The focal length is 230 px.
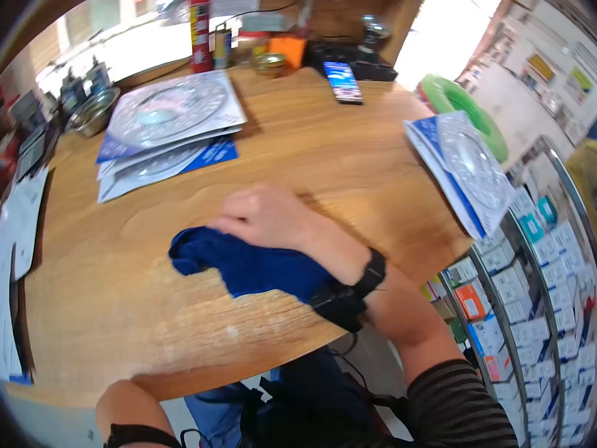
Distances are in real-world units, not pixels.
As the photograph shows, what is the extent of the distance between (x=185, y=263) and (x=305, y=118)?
1.201 ft

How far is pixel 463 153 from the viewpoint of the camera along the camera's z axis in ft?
1.25

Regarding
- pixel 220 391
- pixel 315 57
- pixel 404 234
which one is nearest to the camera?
pixel 404 234

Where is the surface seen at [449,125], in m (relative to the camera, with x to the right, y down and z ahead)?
(0.349, -0.231, 0.413)

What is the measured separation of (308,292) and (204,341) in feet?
0.49

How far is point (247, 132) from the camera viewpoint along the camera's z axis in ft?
1.35

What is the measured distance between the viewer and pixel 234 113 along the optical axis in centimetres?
36.6

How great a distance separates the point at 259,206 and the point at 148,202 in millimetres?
220

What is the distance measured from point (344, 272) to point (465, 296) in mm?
845

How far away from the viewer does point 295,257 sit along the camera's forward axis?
0.920 feet

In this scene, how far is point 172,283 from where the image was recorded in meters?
0.27

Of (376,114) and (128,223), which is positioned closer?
(128,223)

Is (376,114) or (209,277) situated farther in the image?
(376,114)

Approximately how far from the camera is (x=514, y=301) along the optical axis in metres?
0.51

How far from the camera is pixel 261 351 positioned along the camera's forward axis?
0.805 feet

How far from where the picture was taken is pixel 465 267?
71.4 centimetres

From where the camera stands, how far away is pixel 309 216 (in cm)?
24.8

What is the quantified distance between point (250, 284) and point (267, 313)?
4.1cm

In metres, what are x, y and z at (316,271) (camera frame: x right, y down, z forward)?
(0.022, 0.060, 0.285)

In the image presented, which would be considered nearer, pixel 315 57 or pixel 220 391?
pixel 220 391

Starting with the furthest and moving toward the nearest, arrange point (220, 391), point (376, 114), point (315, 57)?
1. point (315, 57)
2. point (376, 114)
3. point (220, 391)

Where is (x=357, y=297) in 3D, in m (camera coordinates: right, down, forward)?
(0.062, 0.079, 0.232)

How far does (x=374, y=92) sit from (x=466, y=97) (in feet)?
2.05
